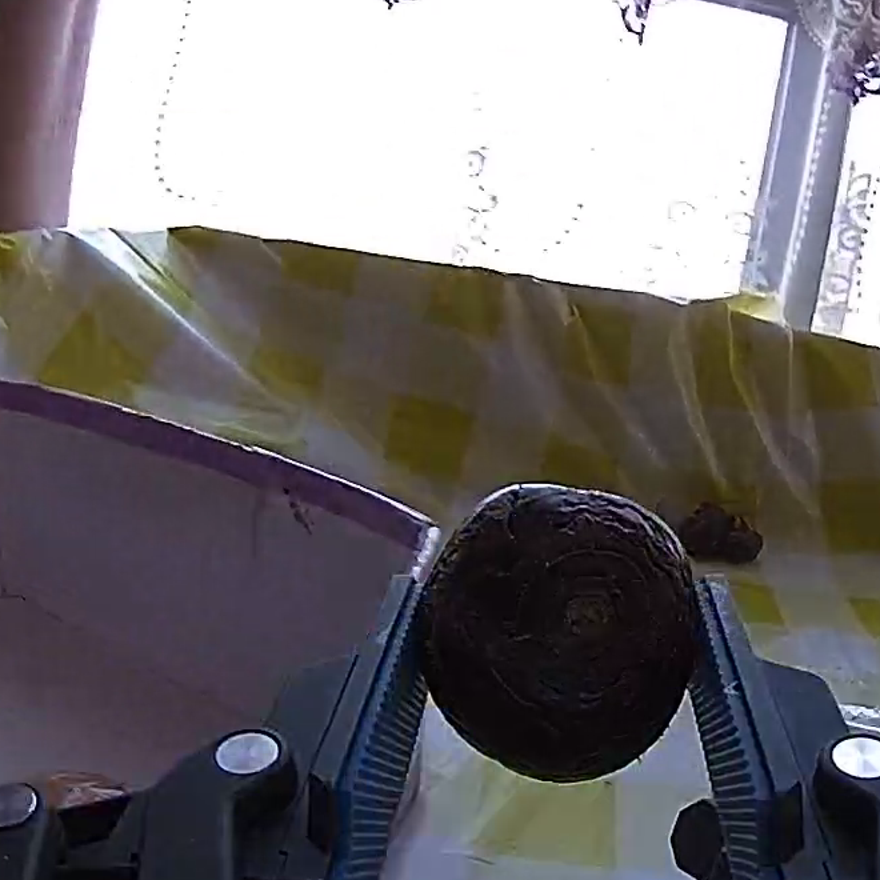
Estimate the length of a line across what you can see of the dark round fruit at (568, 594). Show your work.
Actual size: about 4.2 cm
Endpoints: (515, 769), (600, 494)
Size in the image = sqrt((600 - 515)^2 + (769 - 494)^2) = 288 px
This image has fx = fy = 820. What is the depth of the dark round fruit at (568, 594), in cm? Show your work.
Distance from the camera = focal length * actual size / size in the image = 820 * 4.2 / 288 = 12.0 cm
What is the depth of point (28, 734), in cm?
26.4
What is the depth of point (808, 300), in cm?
74.7
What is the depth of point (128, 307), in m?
0.454
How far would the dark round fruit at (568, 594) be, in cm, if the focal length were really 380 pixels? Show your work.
Distance from the camera = focal length * actual size / size in the image = 380 * 4.2 / 288 = 5.5 cm
